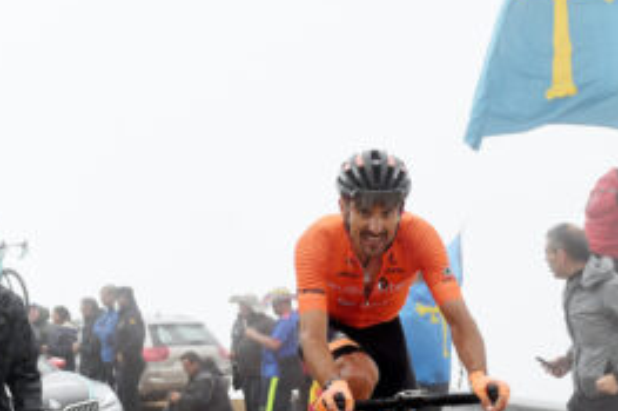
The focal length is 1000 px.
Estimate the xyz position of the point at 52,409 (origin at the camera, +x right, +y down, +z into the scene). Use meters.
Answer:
(-3.00, 2.42, 11.84)

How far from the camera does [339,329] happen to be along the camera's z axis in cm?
467

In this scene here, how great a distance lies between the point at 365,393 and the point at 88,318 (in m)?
13.7

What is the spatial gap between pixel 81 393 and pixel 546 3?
726cm

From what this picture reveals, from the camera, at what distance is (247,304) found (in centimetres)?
1415

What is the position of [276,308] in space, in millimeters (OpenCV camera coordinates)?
(-417, 1346, 12930)

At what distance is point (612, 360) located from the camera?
6.45 metres

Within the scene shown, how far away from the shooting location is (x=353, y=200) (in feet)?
13.9

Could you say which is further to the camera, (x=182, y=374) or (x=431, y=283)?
(x=182, y=374)

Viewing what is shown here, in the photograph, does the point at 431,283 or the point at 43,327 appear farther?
the point at 43,327

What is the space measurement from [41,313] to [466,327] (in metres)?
15.7

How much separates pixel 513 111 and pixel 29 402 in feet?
16.1

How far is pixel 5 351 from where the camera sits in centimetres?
553

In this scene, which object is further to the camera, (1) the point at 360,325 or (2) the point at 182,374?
(2) the point at 182,374

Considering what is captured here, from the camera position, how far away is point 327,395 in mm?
3705

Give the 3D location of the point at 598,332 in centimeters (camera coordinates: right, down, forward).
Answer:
(192, 84, 650)

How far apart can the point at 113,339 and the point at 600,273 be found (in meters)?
9.61

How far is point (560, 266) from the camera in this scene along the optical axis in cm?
667

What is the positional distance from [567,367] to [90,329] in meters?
11.9

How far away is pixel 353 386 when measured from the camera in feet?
14.2

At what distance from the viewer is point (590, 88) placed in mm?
8369
